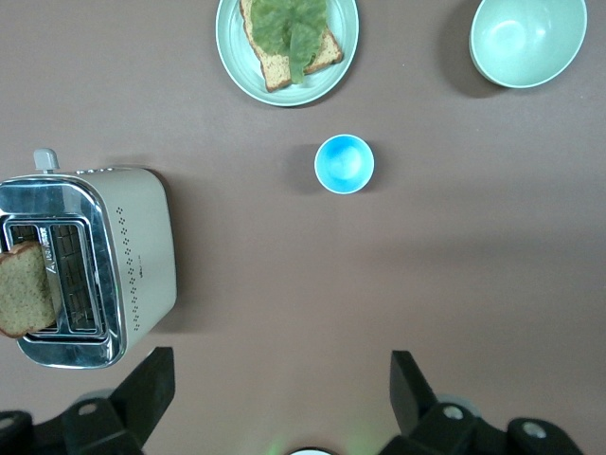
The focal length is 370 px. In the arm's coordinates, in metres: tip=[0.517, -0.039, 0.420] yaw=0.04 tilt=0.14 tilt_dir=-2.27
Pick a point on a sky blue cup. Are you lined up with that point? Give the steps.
Sky blue cup: at (344, 165)
Going straight down, the gripper lands at: (324, 220)
Gap right in the picture: about 0.031 m
Gap up in the picture: about 0.085 m
Picture right, in the arm's axes = (cos(yaw), sin(yaw)) = (cos(0.04), sin(0.04)) = (0.999, 0.040)
Picture up, in the arm's axes = (-sin(yaw), cos(yaw)) = (-0.040, 0.999)
Move = gap right * picture right + gap up * picture up = 0.031 * (0.999, 0.040) + 0.085 * (-0.040, 0.999) = (0.028, 0.086) m
New position = tip + move = (0.517, -0.039) + (0.028, 0.086) = (0.545, 0.047) m
Length of the move = sqrt(0.028^2 + 0.086^2) = 0.090 m
Lined up (within 0.02 m)? 0.090 >= 0.02, so no
